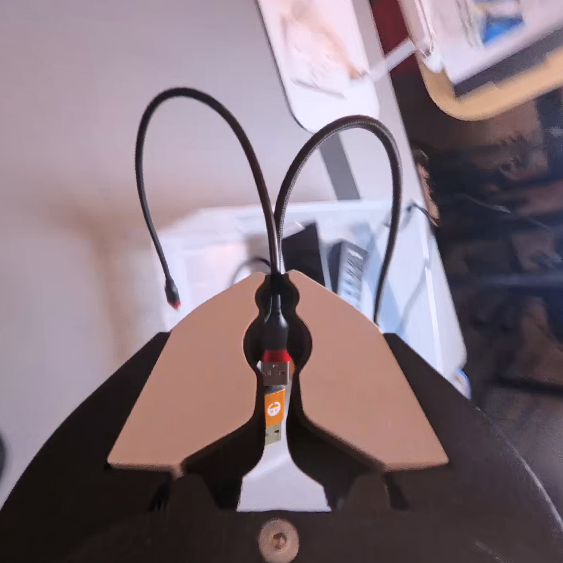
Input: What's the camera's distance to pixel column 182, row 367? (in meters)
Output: 0.083 m
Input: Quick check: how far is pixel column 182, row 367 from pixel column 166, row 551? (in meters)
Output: 0.041 m
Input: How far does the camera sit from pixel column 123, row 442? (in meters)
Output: 0.065 m
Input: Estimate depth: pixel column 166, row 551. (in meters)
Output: 0.046 m
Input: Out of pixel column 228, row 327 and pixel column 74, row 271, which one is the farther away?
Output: Pixel column 74, row 271
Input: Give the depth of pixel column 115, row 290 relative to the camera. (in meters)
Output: 0.314 m
